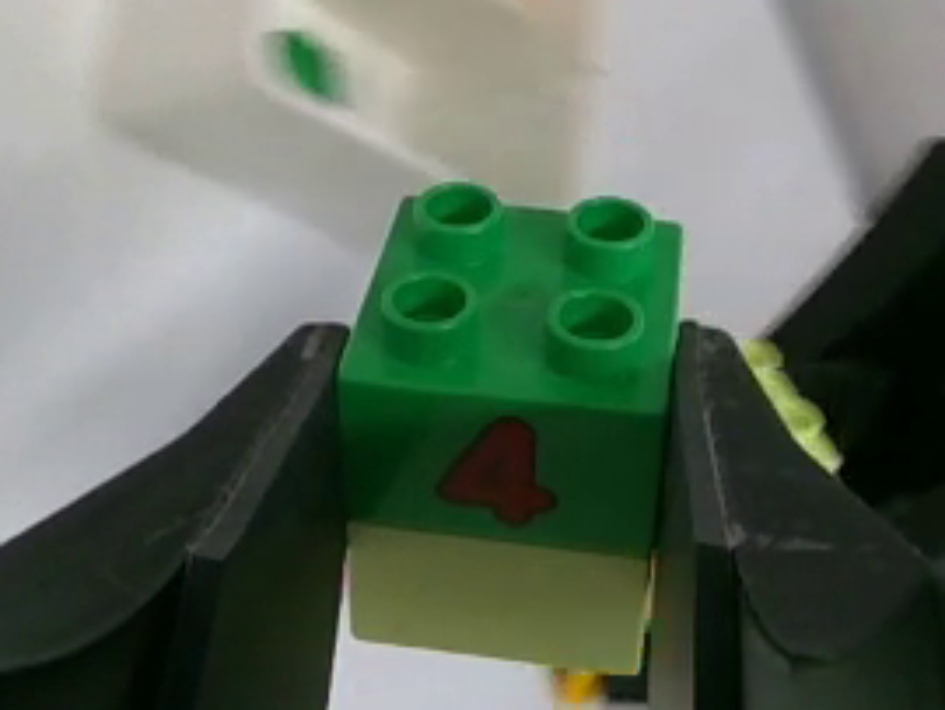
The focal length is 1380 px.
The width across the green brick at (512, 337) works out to 3.1cm.
